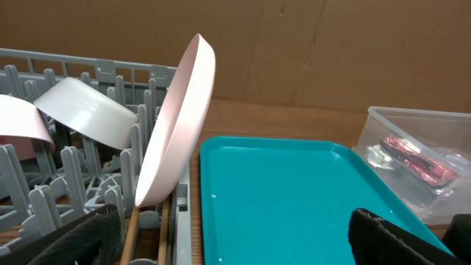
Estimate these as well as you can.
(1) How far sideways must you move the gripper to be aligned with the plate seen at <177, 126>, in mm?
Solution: Something like 40 mm to the left.
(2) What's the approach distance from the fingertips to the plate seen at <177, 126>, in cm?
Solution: 8.1 cm or so.
